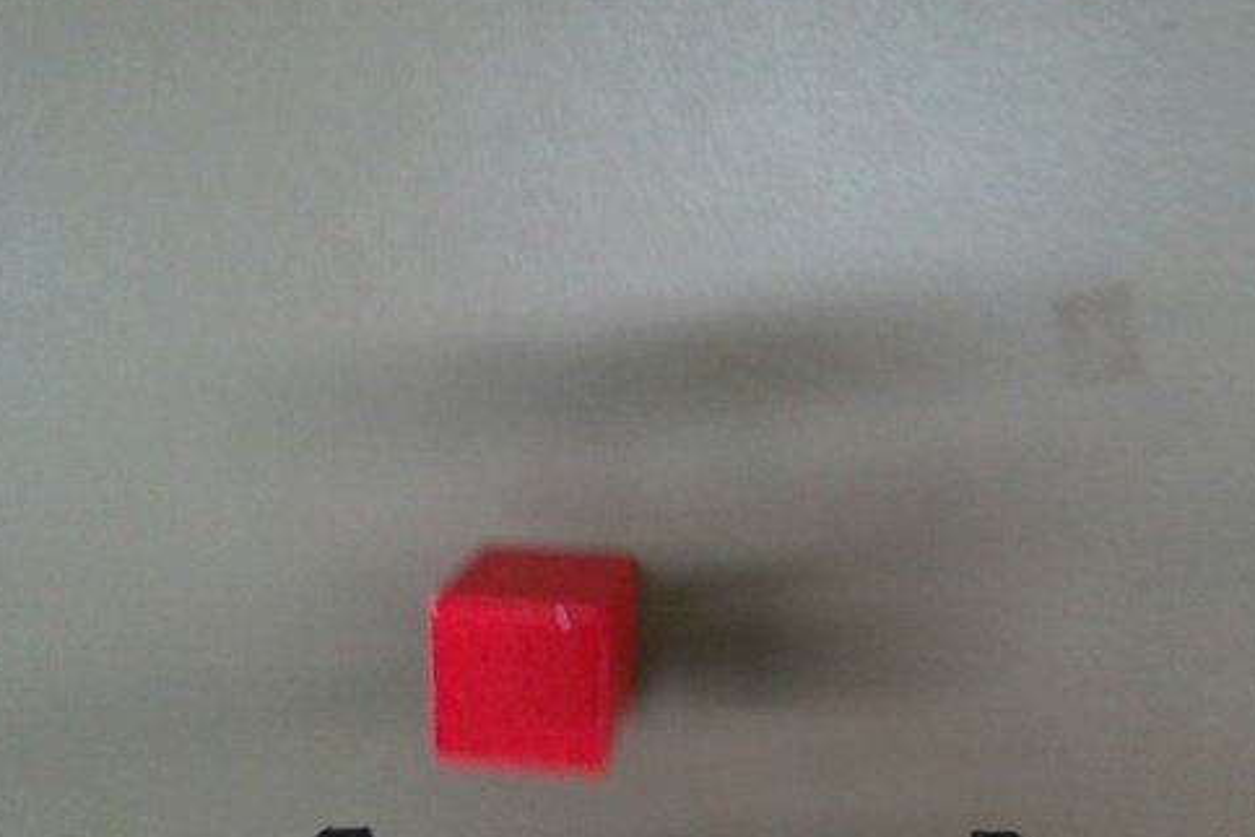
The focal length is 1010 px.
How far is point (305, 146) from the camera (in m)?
0.298
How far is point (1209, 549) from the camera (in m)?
0.316
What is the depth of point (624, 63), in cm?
29.0
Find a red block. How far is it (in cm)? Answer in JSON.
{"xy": [531, 625], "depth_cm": 27.9}
